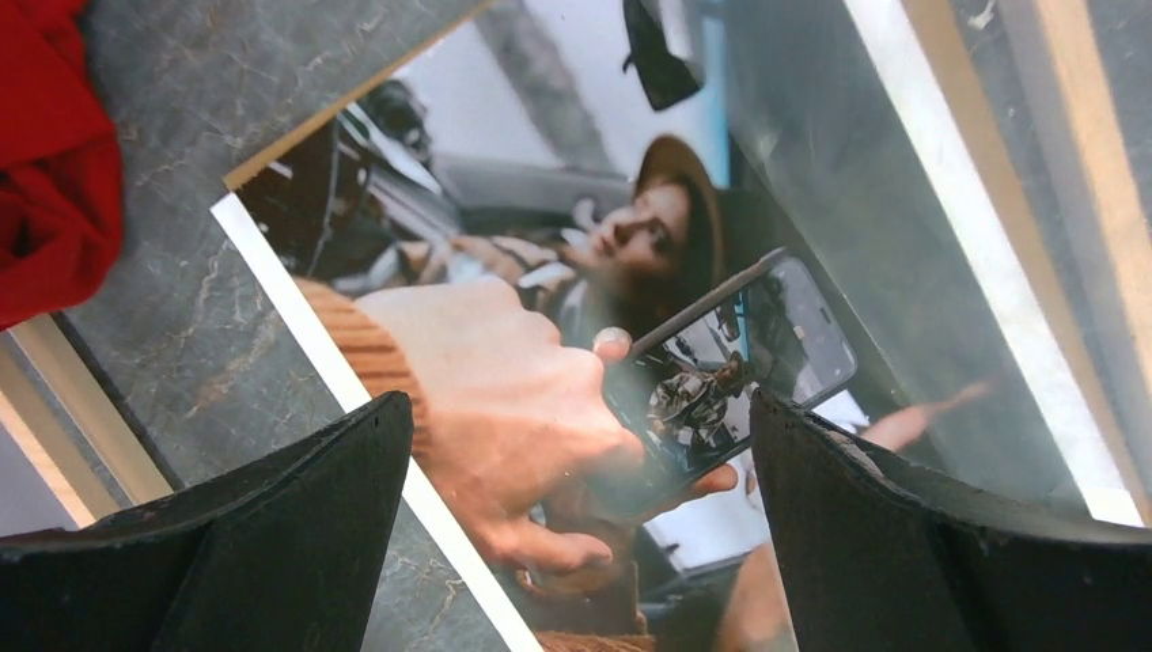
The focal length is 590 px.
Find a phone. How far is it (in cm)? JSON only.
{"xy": [754, 338], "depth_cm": 26.2}
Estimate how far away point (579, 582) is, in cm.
30.0
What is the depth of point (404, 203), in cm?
26.6
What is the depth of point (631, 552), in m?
0.293
